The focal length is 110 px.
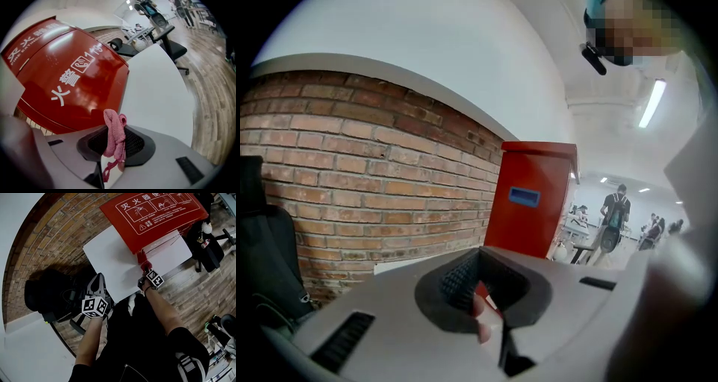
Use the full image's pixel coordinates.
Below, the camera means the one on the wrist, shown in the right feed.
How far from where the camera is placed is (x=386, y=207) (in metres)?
0.345

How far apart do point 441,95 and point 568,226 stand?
2399 millimetres

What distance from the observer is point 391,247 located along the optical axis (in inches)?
14.57

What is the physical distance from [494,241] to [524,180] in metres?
0.186

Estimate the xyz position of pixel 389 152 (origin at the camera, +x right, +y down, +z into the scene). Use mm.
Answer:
(-303, -135, 319)

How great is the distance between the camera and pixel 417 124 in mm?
354

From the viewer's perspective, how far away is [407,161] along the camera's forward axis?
14.45 inches

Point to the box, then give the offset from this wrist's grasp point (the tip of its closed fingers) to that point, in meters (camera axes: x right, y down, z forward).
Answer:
(532,201), offset (0.116, -0.032, 0.132)

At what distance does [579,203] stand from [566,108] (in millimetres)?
3339

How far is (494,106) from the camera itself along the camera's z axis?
0.392 m

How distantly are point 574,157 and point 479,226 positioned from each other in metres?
0.620

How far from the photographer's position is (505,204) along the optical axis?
0.294 metres

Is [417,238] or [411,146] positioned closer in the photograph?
[411,146]

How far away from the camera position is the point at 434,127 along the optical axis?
39.9cm

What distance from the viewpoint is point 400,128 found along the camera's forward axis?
32.1 cm

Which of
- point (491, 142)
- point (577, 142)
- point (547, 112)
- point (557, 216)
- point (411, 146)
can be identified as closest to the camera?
point (557, 216)

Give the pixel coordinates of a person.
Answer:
(613, 213)

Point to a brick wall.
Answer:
(351, 164)

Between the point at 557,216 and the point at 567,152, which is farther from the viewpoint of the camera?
the point at 557,216

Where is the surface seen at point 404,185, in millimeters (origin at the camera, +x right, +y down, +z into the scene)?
(-272, -21, 377)
